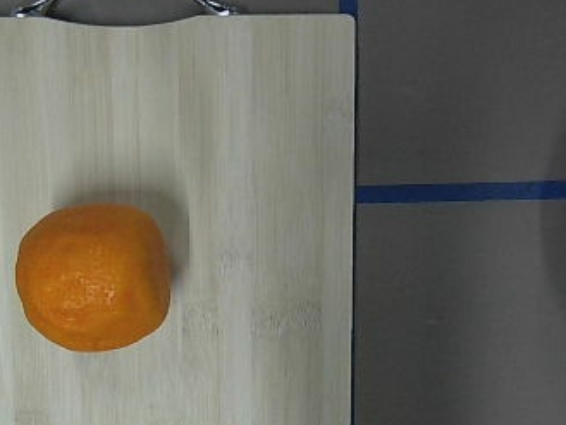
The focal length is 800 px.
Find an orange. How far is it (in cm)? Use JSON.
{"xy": [95, 277], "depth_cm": 36.2}
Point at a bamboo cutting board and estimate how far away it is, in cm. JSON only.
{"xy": [241, 412], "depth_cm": 44.6}
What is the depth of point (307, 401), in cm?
44.6
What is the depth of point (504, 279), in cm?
44.2
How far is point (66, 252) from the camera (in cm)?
36.3
